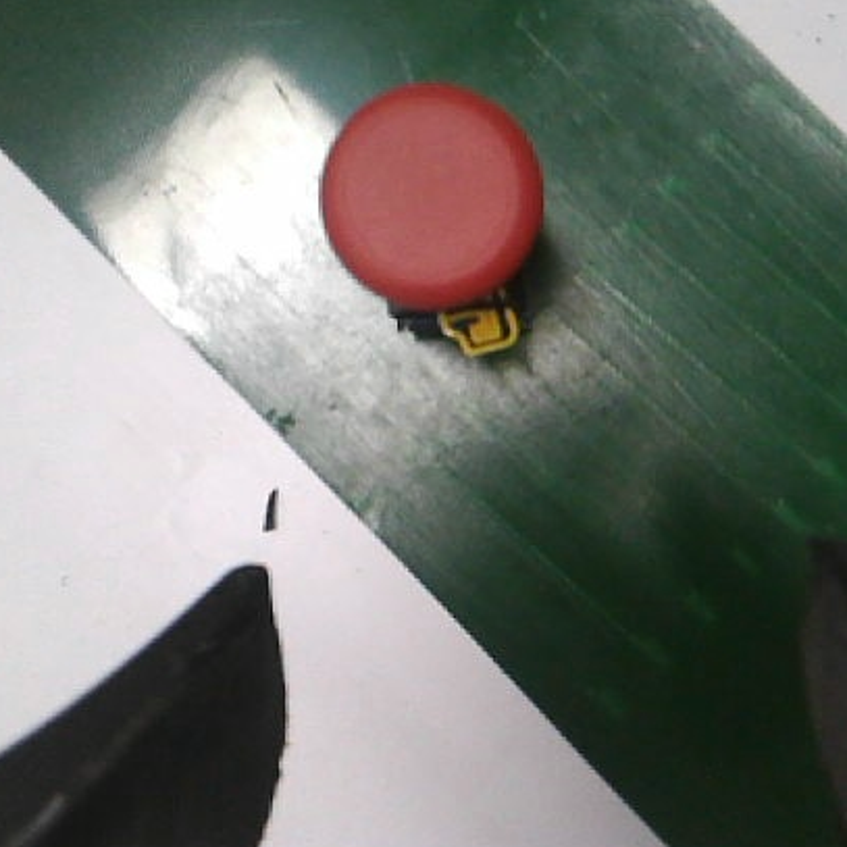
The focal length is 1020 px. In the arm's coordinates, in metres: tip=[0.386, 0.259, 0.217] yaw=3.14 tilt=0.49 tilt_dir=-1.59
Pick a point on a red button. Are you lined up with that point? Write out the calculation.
Red button: pixel (435, 180)
Spot straight below the gripper: (550, 559)
Gap right in the picture: about -0.017 m
Gap up in the picture: about 0.065 m
Picture right, in the arm's axes = (cos(yaw), sin(yaw)) = (cos(3.14), sin(3.14)) = (-1.000, 0.002)
Picture up, in the arm's axes = (-sin(yaw), cos(yaw)) = (-0.002, -1.000)
Move = gap right * picture right + gap up * picture up = -0.017 * (-1.000, 0.002) + 0.065 * (-0.002, -1.000) = (0.017, -0.065) m
Target = tip + move = (0.386, 0.259) + (0.017, -0.065) = (0.403, 0.194) m
Distance to move = sqrt(0.017^2 + (-0.065)^2) = 0.067 m
Lined up (within 0.02 m)? 0.067 >= 0.02, so no
